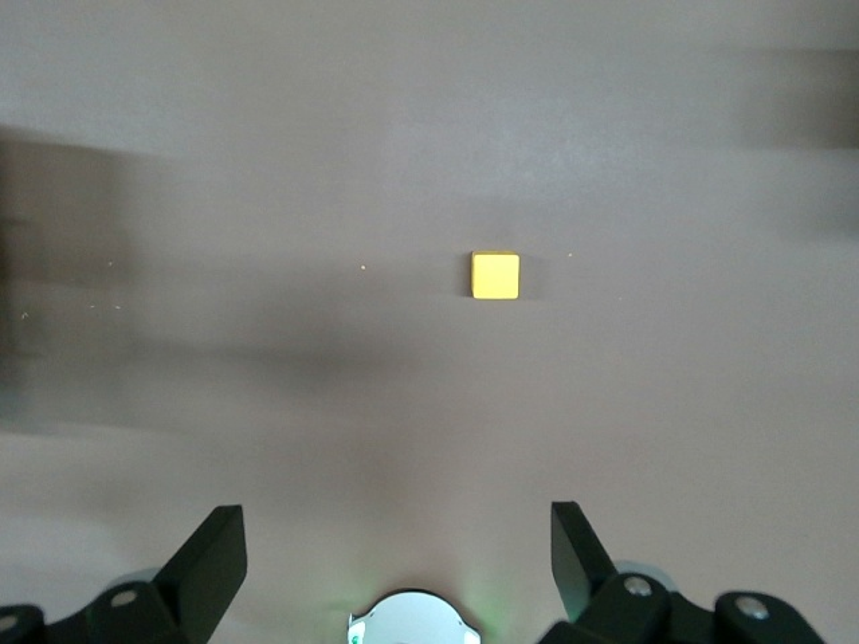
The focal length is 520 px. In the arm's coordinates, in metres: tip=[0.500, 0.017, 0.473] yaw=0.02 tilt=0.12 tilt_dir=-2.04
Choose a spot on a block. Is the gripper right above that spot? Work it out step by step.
Block: pixel (494, 277)
Going straight down, the gripper lands at: (441, 288)
Error right in the picture ≈ 0.060 m
Error up in the picture ≈ 0.019 m
Picture right, in the arm's axes = (cos(yaw), sin(yaw)) = (cos(0.02), sin(0.02)) = (1.000, 0.020)
Picture up, in the arm's axes = (-sin(yaw), cos(yaw)) = (-0.020, 1.000)
Move = error right * picture right + error up * picture up = 0.060 * (1.000, 0.020) + 0.019 * (-0.020, 1.000) = (0.060, 0.020) m
New position = tip + move = (0.500, 0.017) + (0.060, 0.020) = (0.560, 0.037) m
Length of the move = sqrt(0.060^2 + 0.020^2) = 0.063 m
Lined up (within 0.02 m)? 0.063 >= 0.02, so no
